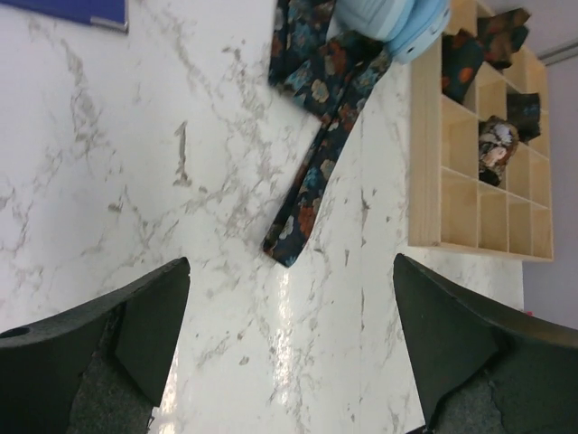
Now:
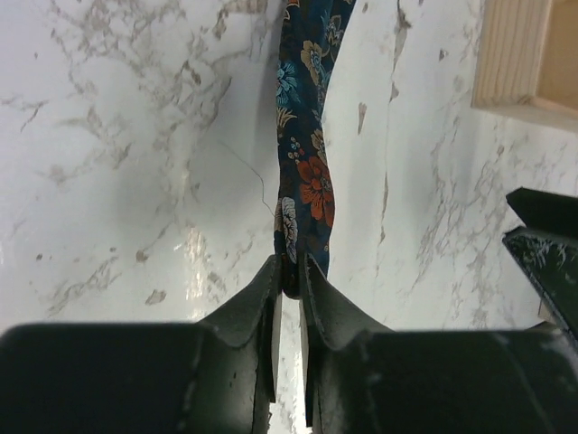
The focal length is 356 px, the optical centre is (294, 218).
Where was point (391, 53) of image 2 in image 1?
[360, 222]
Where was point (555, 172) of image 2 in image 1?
[472, 282]
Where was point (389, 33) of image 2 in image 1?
[359, 211]
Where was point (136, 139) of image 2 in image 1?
[242, 275]
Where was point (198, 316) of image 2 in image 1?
[264, 373]
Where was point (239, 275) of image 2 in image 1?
[285, 349]
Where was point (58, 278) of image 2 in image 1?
[203, 347]
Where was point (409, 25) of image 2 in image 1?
[368, 207]
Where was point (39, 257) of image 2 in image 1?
[197, 335]
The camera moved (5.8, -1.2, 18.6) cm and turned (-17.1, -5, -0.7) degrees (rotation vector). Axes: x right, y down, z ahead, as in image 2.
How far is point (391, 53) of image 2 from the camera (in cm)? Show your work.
Same point in image 1: (360, 222)
Lens distortion: small
Corrected for the turn = (360, 222) rotated by (17.1, 5, 0.7) degrees = (397, 113)
Shift in y = 113 - 53 = 60 px
Pixels from centre = 113 - 218 = -105 px
Depth = (focal length * move down - pixels from centre * move ahead) / shift = (356 * (-1.2) - (-105) * 18.6) / 60 = (-427.2 - (-1953)) / 60 = 1525.8 / 60 = 25.4 cm
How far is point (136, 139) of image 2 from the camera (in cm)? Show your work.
Same point in image 1: (242, 275)
Lens distortion: small
Corrected for the turn = (242, 275) rotated by (17.1, 5, 0.7) degrees = (274, 167)
Shift in x = 274 - 136 = 138 px
Pixels from centre = 274 - 294 = -20 px
Depth = (focal length * move right - pixels from centre * move ahead) / shift = (356 * 5.8 - (-20) * 18.6) / 138 = (2064.8 - (-372)) / 138 = 2436.8 / 138 = 17.7 cm
